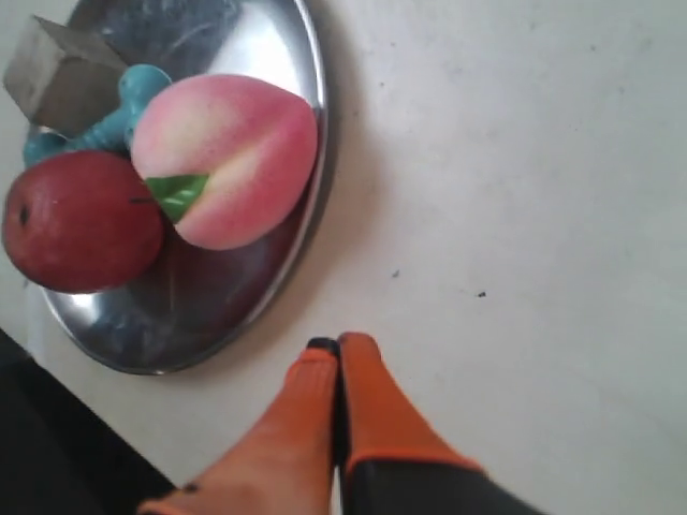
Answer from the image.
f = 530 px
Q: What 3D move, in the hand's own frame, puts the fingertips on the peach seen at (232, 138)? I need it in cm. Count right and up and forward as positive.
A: (-3.9, 3.7, 9.6)
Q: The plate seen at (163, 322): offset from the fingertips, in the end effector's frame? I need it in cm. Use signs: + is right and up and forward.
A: (-9.4, -7.2, 15.2)
